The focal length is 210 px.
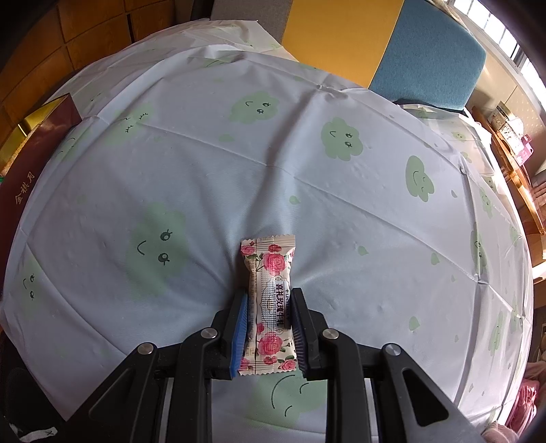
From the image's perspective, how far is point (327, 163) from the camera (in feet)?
0.548

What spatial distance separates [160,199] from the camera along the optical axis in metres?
0.136

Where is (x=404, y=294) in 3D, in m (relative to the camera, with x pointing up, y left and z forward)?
(-0.043, -0.104, 0.132)

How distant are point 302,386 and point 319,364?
0.058 m

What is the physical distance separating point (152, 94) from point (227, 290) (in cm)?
24.5

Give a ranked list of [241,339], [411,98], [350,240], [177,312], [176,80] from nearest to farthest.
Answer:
[241,339] < [177,312] < [350,240] < [176,80] < [411,98]

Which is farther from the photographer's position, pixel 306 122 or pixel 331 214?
pixel 306 122

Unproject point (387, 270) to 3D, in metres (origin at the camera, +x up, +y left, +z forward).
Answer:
(-0.024, -0.090, 0.138)

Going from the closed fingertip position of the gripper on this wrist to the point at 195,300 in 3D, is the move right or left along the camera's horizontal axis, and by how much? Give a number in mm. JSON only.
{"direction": "left", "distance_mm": 44}

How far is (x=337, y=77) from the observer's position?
242 mm

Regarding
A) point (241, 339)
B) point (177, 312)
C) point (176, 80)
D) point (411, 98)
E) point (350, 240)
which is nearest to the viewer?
point (241, 339)

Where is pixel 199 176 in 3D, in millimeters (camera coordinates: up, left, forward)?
(46, 51, 146)

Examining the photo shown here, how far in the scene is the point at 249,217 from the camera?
0.140 meters

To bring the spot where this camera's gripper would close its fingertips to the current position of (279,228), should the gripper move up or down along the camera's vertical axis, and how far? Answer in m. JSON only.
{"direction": "up", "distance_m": 0.043}

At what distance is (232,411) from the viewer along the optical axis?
0.091 metres

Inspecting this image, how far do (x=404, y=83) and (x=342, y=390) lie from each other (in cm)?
88.7

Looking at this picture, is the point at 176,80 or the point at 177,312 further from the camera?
the point at 176,80

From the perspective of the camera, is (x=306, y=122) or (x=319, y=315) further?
(x=306, y=122)

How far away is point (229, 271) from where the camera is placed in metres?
0.125

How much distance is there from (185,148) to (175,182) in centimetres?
3.6

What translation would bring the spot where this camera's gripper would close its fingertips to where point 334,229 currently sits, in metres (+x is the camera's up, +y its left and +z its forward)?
(0.042, -0.046, 0.015)

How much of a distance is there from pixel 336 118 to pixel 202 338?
0.234 m

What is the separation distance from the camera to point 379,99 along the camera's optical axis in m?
0.233

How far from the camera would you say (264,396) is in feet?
0.320

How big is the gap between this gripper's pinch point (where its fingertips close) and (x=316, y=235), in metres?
0.051

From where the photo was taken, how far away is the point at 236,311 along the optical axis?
0.304ft

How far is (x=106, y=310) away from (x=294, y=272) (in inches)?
5.06
